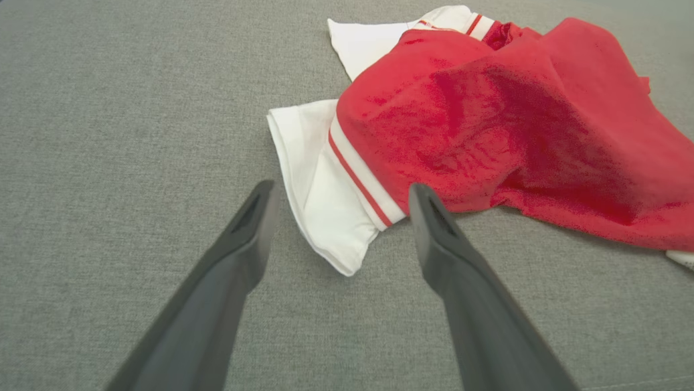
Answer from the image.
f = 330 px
Depth to the spot at pixel (291, 48), please. (Unit: cm)

26.4 centimeters

quick check: the spot at pixel (253, 26) or the spot at pixel (642, 268) closer to cam?

The spot at pixel (642, 268)

What distance separates the spot at pixel (274, 55) from the camera (cm)?

25.6 centimeters

What depth does the camera see the spot at pixel (361, 146) at (cm)?

18.5 centimeters

What's the depth of the spot at pixel (407, 339) in this frame (cm)?

18.0 centimeters

how far is the spot at pixel (291, 48) from the spot at pixel (361, 146) in real life
(Unit: cm)

13.4 centimeters

What's the depth of the spot at pixel (2, 119) in this frame (cm)?

19.4 centimeters

